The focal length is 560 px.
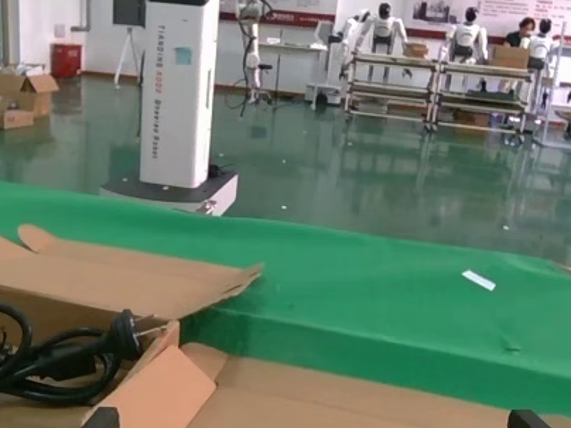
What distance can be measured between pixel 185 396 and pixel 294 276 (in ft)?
0.90

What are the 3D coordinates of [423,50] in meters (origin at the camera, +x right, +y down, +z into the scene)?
(1.492, -1.779, 5.968)

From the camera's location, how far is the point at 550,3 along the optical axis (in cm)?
595.1

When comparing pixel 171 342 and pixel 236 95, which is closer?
pixel 171 342

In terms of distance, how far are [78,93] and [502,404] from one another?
633.7 centimetres

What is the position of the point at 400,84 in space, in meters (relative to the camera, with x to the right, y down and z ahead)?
(1.264, -1.432, 6.071)

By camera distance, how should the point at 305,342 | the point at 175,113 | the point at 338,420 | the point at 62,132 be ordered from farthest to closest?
the point at 62,132 → the point at 175,113 → the point at 305,342 → the point at 338,420

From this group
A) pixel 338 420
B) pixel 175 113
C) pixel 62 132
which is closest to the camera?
pixel 338 420

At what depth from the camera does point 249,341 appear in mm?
508

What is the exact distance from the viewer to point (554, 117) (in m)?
5.99

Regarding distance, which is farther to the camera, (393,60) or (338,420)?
(393,60)

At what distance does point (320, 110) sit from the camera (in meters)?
6.28

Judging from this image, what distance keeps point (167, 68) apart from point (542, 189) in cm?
305.3

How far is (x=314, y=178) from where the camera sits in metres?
3.96

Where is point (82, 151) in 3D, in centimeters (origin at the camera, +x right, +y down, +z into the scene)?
(-150.3, -46.2, 404.8)

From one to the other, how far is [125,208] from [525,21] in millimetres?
6201

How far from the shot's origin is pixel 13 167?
358.8 cm

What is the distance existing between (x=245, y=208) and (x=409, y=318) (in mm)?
2717

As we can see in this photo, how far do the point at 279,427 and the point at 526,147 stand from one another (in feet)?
18.83

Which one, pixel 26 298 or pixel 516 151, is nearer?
pixel 26 298

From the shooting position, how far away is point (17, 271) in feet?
1.78

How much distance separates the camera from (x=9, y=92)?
4685mm

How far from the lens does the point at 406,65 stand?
5847mm
